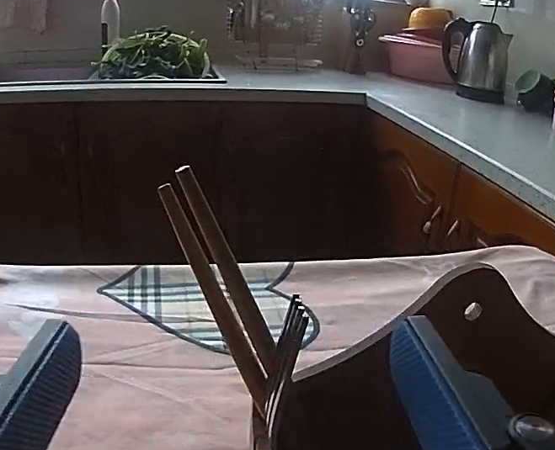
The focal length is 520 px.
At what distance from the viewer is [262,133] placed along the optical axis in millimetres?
1269

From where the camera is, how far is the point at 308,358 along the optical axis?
15.70 inches

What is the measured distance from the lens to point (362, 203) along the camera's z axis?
1.32m

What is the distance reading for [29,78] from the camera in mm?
1349

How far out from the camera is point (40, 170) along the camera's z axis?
1.18 meters

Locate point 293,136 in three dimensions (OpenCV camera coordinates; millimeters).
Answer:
(41, -220, 1289)

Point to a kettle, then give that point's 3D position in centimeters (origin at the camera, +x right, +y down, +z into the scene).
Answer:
[480, 58], at (57.9, -45.6, 133.2)

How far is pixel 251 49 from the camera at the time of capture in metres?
1.56

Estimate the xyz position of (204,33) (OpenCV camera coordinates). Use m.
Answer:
(-0.239, -0.638, 1.640)

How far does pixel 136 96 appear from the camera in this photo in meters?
1.16

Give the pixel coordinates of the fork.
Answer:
[286, 369]

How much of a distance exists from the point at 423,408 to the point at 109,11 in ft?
5.23

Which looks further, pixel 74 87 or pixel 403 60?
pixel 403 60

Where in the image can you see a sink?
[21,75]

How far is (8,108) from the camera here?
43.18 inches

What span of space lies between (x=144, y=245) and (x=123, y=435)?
1.06 m

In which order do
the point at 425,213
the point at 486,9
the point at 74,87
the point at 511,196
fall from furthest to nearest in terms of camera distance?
the point at 486,9 > the point at 74,87 > the point at 425,213 > the point at 511,196

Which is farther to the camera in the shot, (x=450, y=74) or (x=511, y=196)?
(x=450, y=74)

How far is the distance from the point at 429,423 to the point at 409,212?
1017mm
